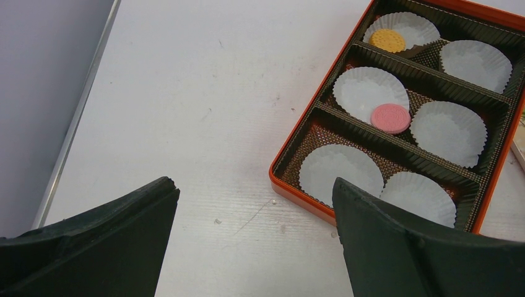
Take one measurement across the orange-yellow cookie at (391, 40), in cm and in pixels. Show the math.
Real span ~ 4.7 cm
Edges: (372, 33), (404, 46)
Span in pixels = sqrt((404 - 372)**2 + (46 - 33)**2) = 35 px
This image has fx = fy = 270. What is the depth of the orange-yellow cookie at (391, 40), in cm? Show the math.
Distance = focal length * real span / span in pixels = 270 * 4.7 / 35 = 36.3 cm
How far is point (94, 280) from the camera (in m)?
0.078
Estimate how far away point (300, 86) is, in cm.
37.8
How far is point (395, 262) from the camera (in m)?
0.076
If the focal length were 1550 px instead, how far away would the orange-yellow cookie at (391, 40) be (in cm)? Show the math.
Distance = focal length * real span / span in pixels = 1550 * 4.7 / 35 = 208.1 cm
